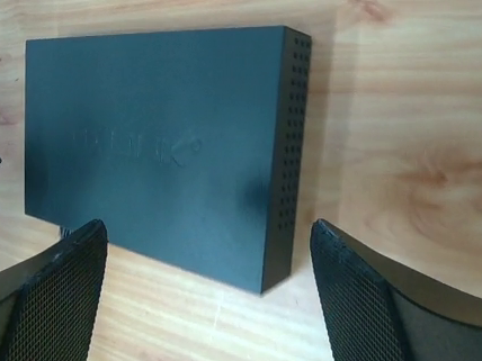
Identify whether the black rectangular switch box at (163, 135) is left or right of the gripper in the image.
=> Left.
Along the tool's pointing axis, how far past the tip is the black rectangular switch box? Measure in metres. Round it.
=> 0.05 m.
